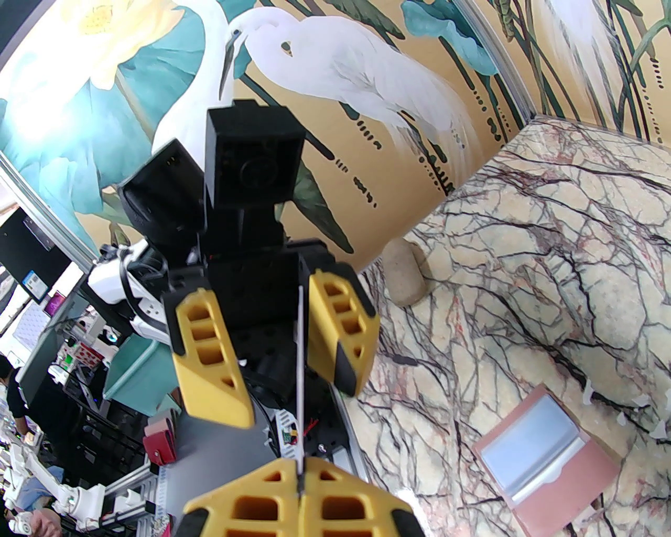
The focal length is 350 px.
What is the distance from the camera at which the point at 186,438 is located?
70.1 centimetres

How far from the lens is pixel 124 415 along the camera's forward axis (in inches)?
119.80

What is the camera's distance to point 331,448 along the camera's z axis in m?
0.441

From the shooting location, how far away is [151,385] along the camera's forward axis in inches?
32.64

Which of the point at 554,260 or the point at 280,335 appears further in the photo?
the point at 554,260

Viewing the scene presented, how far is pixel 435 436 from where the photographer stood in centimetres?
35.8

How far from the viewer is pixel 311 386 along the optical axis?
1.753 ft

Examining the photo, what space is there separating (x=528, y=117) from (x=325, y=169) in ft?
1.796

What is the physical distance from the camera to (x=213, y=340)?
143mm

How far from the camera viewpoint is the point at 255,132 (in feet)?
0.462

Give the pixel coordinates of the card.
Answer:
(300, 377)

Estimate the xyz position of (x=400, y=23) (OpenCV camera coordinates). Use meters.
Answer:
(0.202, -0.515, 0.566)

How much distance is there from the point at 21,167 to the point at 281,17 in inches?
25.35

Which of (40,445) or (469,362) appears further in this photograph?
(40,445)

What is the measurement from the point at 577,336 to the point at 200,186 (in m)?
0.415

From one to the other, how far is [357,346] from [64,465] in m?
2.912

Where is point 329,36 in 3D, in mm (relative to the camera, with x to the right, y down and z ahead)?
(52, -457, 567)

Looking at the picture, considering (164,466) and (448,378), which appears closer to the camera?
(448,378)

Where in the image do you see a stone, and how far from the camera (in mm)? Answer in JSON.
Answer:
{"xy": [403, 272], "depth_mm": 555}
